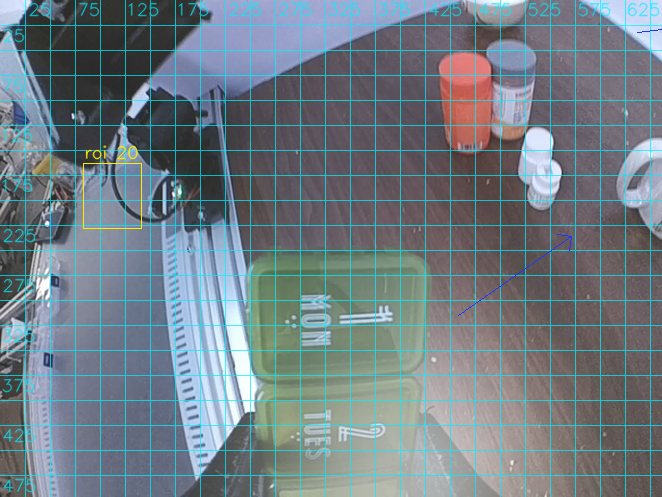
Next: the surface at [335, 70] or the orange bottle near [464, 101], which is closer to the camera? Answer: The orange bottle near [464, 101]
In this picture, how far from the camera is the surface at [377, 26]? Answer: Around 21.9 in
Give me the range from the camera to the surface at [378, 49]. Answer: Around 19.7 in
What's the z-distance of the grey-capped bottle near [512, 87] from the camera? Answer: Around 11.4 in
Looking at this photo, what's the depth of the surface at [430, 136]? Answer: Around 15.7 in
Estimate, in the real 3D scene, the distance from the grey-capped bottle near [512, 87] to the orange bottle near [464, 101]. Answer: Around 2.1 in
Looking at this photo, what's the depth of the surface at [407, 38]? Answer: Around 19.4 in
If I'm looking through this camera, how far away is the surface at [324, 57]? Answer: Around 21.0 in
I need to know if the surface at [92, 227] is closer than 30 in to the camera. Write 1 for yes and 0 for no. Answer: 1
